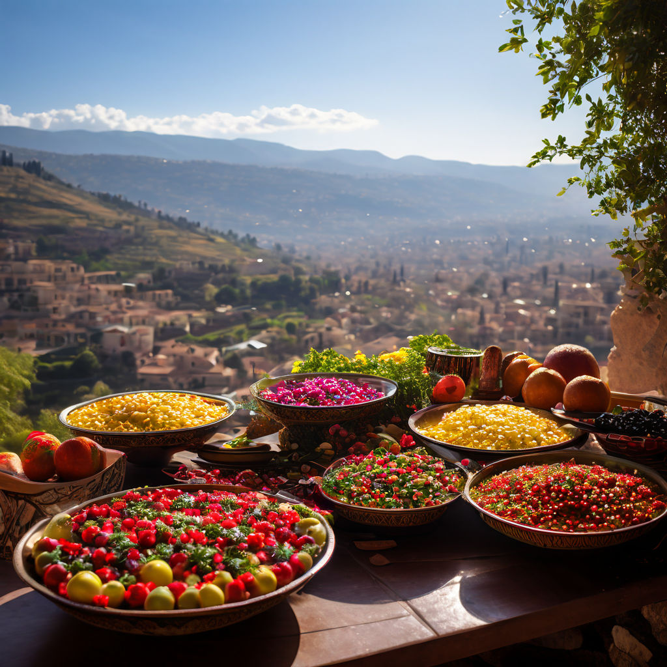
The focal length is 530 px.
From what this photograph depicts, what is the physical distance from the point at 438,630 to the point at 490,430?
1.20 meters

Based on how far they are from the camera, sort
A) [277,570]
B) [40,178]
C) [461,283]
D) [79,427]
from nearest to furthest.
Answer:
1. [277,570]
2. [79,427]
3. [461,283]
4. [40,178]

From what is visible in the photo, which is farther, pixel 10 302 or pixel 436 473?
pixel 10 302

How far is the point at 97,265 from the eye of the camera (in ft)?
123

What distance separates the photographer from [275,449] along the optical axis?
10.4 ft

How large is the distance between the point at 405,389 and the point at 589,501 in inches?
64.1

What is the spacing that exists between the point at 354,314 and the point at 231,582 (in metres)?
30.1

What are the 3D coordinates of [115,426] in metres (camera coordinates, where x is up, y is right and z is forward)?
(-0.48, -1.12, 2.74)

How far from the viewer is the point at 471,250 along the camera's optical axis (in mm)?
30062

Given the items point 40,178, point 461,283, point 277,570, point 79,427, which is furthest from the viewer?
point 40,178

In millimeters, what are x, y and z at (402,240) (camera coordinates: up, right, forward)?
(5329, 3945, 30516)

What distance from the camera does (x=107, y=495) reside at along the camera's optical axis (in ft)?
6.30

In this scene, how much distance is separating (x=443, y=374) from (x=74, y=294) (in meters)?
36.7

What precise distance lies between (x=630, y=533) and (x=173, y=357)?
3067 centimetres

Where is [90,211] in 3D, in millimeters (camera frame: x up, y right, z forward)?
(9062, -18004, 39438)

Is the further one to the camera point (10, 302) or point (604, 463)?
point (10, 302)

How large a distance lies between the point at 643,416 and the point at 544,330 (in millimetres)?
27913

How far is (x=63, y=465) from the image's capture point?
2.06 m

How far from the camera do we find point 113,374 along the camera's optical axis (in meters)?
30.8

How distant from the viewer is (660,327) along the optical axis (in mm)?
3854

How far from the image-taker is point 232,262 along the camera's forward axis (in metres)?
39.0

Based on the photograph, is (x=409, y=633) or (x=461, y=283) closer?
(x=409, y=633)

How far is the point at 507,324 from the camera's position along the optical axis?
29938 mm
